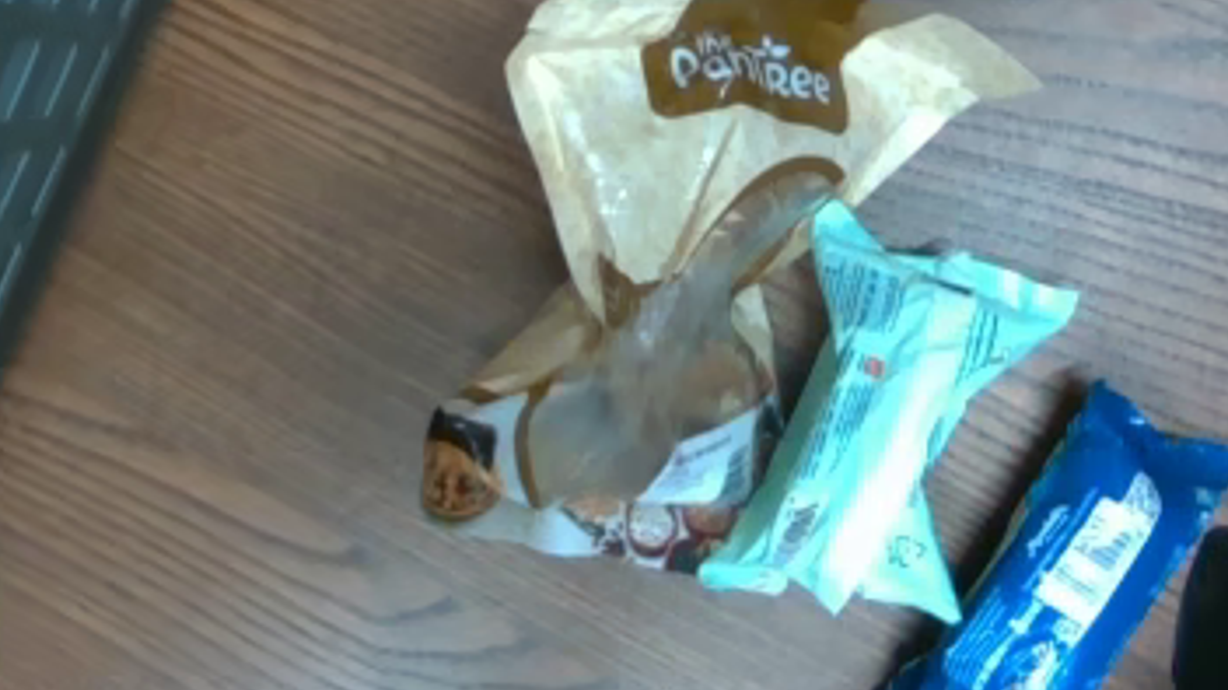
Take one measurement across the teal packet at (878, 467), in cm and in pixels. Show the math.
Physical span ≈ 11.1 cm
Opposite edges: (833, 608), (945, 258)
Apparent span = √((945 − 833)² + (608 − 258)²) = 367 px
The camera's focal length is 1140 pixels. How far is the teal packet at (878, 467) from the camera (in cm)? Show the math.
Distance from the camera = focal length × physical span / apparent span = 1140 × 11.1 / 367 = 34.5 cm
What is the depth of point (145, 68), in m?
0.42
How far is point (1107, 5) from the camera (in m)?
0.36
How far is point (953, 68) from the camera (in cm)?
33.8
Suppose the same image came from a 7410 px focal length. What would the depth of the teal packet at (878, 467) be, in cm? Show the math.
Distance from the camera = focal length × physical span / apparent span = 7410 × 11.1 / 367 = 224.1 cm
